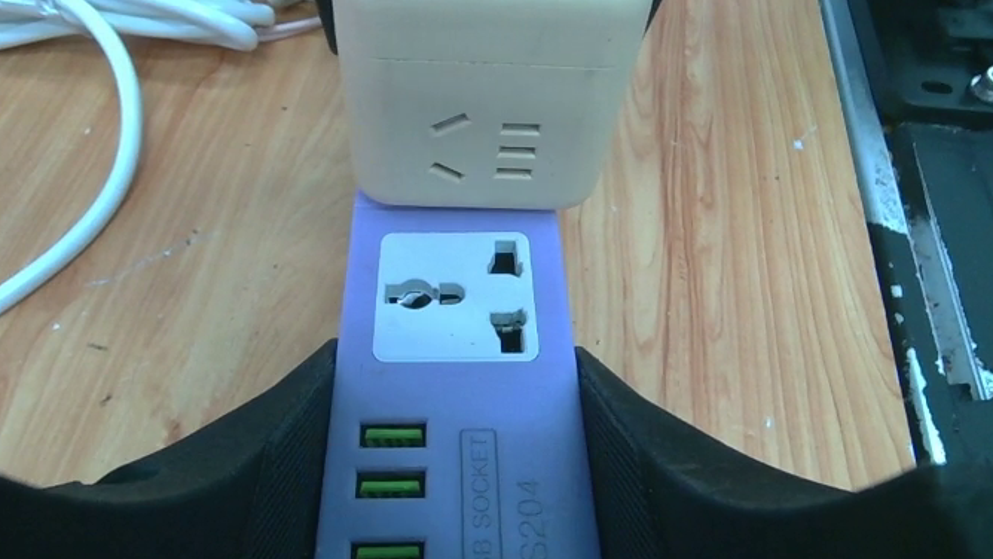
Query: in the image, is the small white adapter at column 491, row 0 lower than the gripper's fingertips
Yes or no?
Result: no
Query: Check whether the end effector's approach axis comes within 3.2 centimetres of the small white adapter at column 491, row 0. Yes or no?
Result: no
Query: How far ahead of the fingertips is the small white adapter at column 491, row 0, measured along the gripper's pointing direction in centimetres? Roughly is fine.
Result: about 2 centimetres
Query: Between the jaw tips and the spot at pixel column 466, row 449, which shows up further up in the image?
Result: the jaw tips
